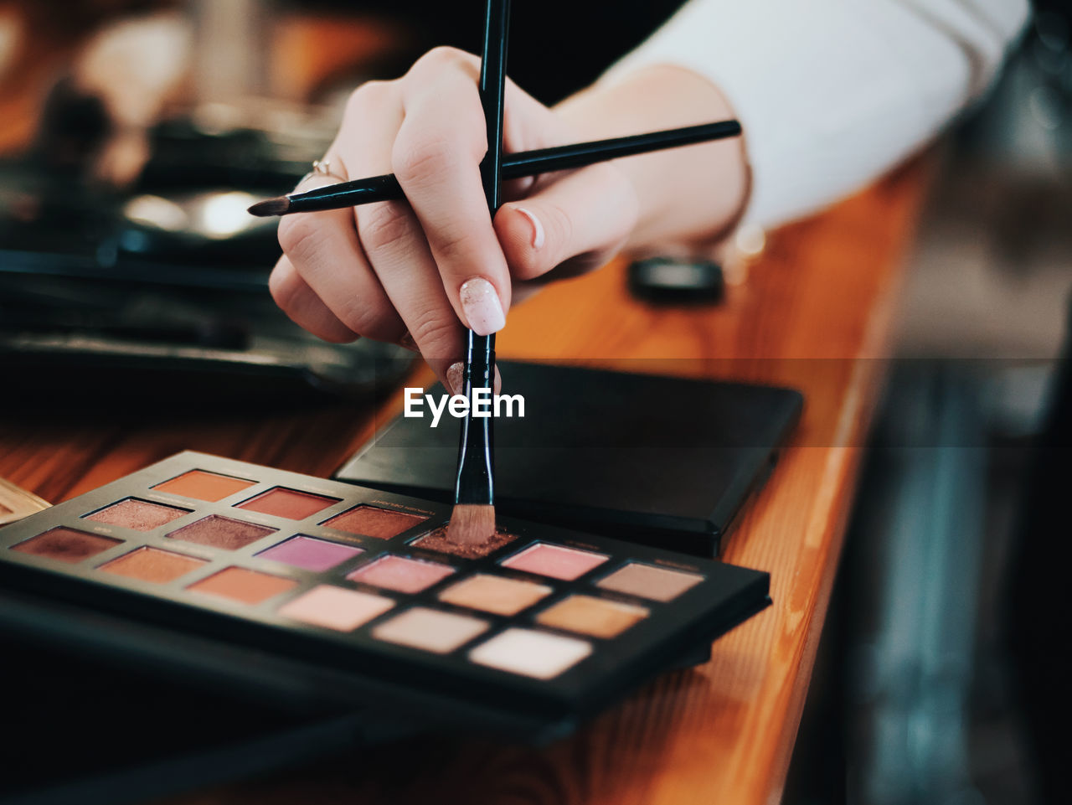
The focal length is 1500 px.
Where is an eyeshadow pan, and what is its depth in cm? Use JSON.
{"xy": [531, 652], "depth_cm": 35.7}
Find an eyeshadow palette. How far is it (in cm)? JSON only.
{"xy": [605, 451], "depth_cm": 49.2}
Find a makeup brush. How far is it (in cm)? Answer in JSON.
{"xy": [510, 167], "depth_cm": 46.1}
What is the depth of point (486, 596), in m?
0.382
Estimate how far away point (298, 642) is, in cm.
36.1
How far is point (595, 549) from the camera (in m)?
0.406
